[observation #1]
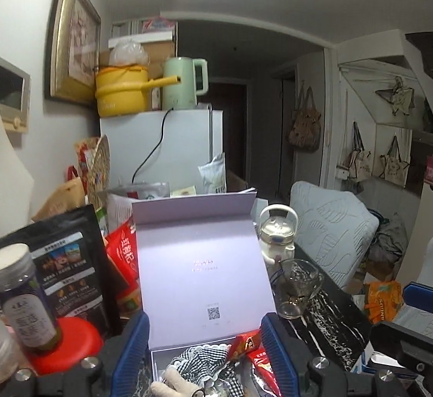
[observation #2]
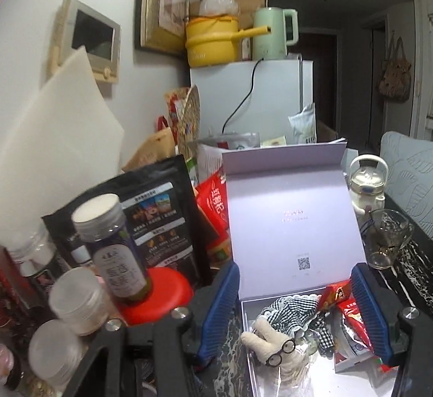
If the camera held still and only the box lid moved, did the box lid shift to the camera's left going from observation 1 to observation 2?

No.

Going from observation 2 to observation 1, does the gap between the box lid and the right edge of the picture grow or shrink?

Grow.

